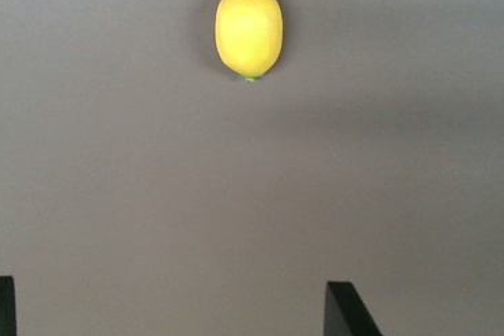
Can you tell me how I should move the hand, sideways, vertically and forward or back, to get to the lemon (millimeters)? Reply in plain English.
50 mm to the right, 109 mm up and 310 mm forward from the fingertips.

